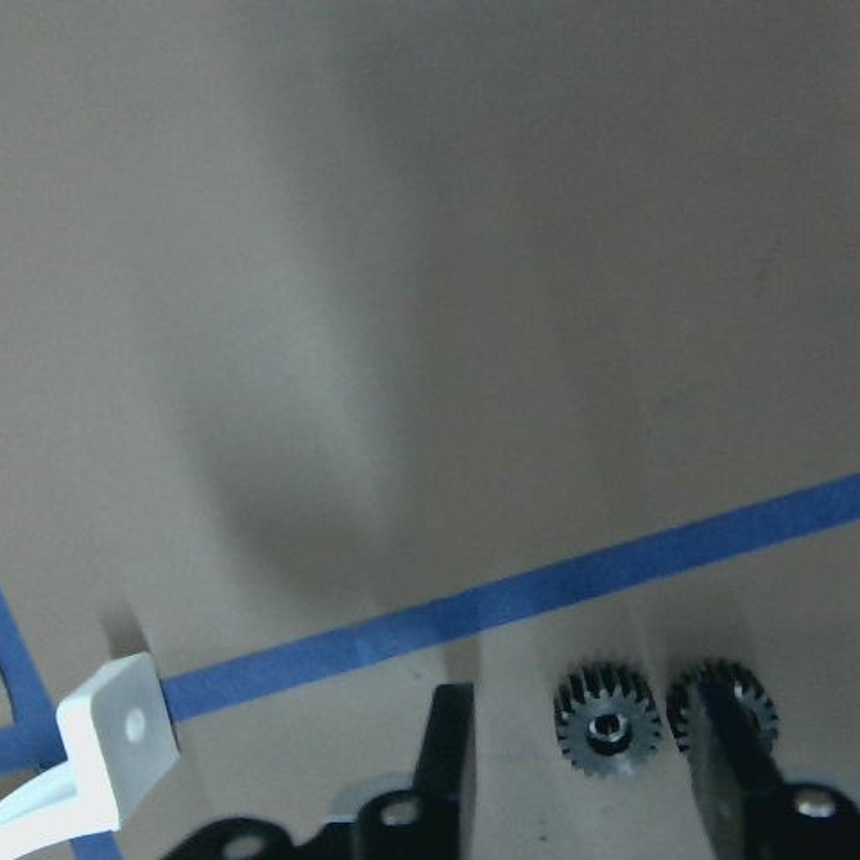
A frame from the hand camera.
What's the depth of the small dark toothed bearing gear seen at (610, 733) in this frame?
A: 18 centimeters
B: 9 centimeters
A
